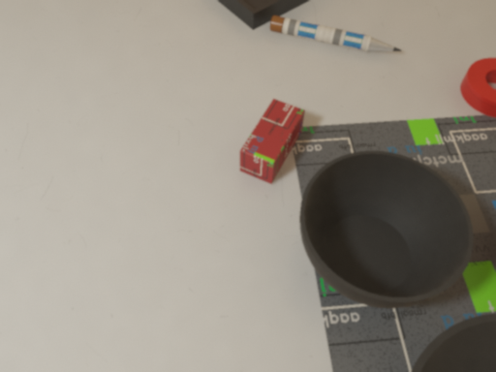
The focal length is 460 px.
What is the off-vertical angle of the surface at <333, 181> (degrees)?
16 degrees
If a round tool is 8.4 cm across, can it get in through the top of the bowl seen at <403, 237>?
yes
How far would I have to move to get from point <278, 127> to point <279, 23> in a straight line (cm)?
16.9 cm
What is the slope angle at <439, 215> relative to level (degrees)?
72 degrees
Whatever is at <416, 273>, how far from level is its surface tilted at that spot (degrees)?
53 degrees
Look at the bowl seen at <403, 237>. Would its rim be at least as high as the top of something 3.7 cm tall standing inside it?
yes
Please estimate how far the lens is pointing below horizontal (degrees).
57 degrees
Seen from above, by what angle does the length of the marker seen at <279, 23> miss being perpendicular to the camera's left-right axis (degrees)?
73 degrees
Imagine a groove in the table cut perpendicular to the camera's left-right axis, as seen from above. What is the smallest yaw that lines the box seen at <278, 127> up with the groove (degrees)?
26 degrees
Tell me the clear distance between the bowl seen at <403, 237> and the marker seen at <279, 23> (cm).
18.8 cm
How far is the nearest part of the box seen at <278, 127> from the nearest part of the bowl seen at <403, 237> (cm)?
4.5 cm
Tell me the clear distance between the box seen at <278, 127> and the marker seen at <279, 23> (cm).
12.6 cm
